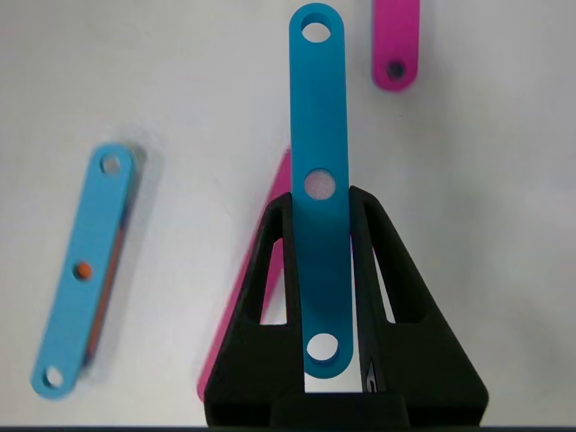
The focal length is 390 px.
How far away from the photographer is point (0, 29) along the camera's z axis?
0.195m

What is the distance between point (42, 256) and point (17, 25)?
115 mm

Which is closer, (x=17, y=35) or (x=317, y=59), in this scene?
(x=317, y=59)

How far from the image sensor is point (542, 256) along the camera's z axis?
0.584 feet

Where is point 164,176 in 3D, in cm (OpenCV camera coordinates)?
(-5.9, -1.9, 18.8)

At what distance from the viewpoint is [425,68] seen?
18.4cm

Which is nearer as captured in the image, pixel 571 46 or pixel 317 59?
pixel 317 59

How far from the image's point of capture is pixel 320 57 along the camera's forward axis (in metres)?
0.127

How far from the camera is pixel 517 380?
0.176m

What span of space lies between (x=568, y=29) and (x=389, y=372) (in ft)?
0.635

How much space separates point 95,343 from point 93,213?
6.3 cm

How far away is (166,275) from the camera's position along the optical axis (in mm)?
186

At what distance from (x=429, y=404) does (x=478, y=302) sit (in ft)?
0.410

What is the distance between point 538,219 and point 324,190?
0.381 feet

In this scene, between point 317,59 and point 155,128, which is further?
point 155,128

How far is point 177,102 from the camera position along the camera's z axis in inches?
7.44

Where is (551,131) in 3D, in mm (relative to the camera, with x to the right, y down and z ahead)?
(122, -39, 180)

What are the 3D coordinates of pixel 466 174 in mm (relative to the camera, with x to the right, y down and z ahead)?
(83, -19, 181)

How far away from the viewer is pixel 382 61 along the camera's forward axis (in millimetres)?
173

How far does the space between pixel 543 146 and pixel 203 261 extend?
0.168 metres

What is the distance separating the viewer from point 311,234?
127 millimetres
